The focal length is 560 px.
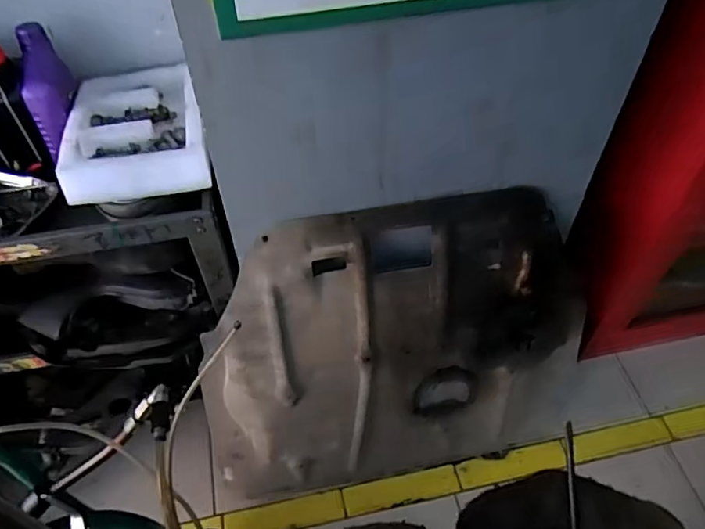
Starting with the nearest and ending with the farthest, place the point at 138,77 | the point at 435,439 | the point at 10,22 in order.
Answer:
the point at 10,22 < the point at 138,77 < the point at 435,439

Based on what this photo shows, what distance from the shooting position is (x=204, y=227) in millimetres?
909

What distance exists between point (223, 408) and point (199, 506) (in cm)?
34.2

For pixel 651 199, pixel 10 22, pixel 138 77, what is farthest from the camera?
pixel 651 199

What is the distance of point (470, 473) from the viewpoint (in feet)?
4.681

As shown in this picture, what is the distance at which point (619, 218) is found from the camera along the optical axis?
1.248 metres

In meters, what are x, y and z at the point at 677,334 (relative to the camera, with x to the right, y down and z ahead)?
(0.950, 0.205, 1.650)

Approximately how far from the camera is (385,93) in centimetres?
77.9

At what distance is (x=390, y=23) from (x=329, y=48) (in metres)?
0.083

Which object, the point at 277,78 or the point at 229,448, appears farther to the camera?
the point at 229,448

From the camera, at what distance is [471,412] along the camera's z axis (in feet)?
4.330

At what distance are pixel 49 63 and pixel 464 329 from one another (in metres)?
0.881

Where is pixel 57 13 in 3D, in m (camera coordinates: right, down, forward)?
(-0.498, -0.423, 0.950)

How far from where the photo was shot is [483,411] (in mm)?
1308

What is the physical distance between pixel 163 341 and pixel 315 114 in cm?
53.9

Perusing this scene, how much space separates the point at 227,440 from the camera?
122.8cm

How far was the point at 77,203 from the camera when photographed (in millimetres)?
869

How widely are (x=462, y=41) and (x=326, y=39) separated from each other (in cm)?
19.1

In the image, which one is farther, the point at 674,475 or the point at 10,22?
the point at 674,475

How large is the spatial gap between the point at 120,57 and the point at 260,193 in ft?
1.381

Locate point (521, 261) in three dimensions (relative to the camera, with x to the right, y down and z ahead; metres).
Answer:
(0.320, -0.005, 1.067)

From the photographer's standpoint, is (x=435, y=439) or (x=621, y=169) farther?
(x=435, y=439)

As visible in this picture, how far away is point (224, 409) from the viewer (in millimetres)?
1170
